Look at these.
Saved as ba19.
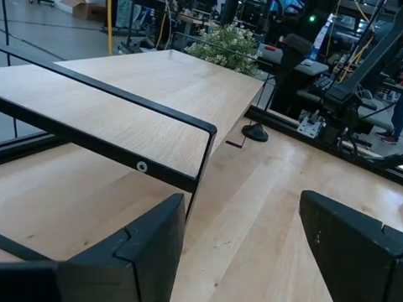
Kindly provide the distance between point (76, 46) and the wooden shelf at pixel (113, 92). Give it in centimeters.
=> roughly 466.2 cm
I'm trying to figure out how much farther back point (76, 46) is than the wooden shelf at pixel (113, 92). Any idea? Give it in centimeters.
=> roughly 401.0 cm
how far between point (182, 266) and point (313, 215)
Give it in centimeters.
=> roughly 22.4 cm
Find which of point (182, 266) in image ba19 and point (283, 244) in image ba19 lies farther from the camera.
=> point (283, 244) in image ba19
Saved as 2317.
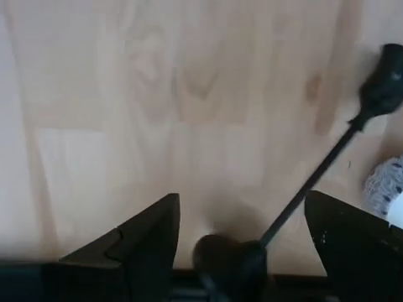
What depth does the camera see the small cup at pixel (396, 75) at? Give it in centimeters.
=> roughly 14.9 cm
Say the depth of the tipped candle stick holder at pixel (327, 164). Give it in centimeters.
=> roughly 18.7 cm
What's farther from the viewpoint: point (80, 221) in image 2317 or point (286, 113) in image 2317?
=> point (80, 221) in image 2317
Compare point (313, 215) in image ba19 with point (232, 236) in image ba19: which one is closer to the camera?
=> point (313, 215) in image ba19
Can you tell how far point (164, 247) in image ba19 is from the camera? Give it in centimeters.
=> roughly 7.9 cm
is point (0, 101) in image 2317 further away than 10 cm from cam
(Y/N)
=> Y
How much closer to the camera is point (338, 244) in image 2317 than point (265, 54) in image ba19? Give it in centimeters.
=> 104.7 cm
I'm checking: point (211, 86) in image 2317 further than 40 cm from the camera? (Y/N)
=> N
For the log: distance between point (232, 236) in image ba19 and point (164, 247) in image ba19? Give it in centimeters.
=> roughly 27.9 cm
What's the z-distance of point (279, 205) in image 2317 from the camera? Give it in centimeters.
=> roughly 20.5 cm
